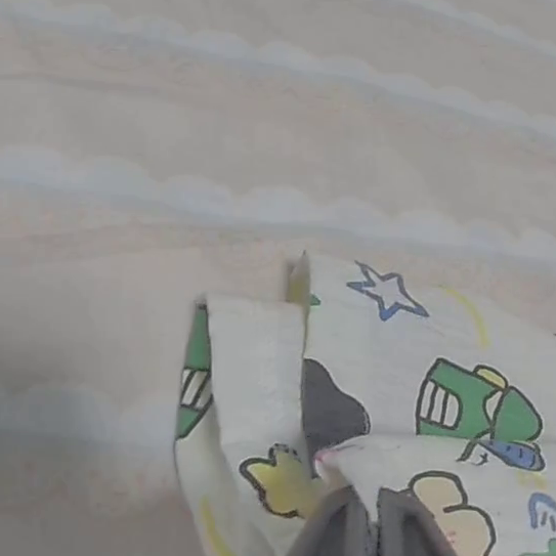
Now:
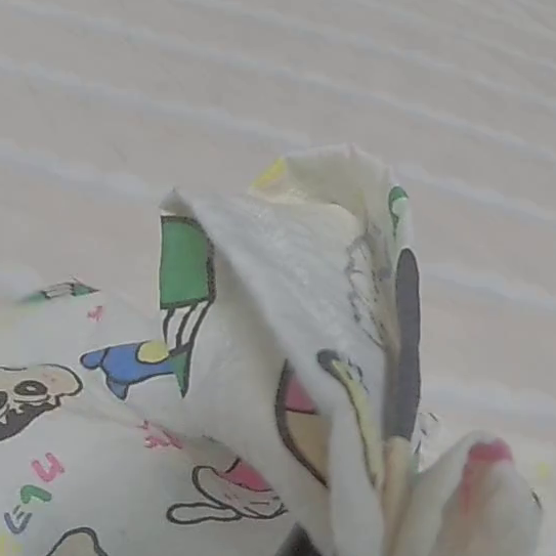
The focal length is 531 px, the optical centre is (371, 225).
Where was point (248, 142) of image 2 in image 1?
[398, 11]
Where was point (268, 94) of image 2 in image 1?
out of view
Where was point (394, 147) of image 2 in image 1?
[528, 23]
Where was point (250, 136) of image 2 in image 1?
[396, 4]
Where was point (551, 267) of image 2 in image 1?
out of view
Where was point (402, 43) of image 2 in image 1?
out of view
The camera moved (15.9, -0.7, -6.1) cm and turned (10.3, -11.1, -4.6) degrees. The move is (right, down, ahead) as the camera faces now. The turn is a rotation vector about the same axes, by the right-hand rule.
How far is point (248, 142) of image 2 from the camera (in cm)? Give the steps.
In image 1: (398, 11)
Lens distortion: too large to triangulate
Estimated depth: about 34.6 cm
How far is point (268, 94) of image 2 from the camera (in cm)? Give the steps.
In image 1: out of view, so can't triangulate
Estimated depth: about 38.3 cm
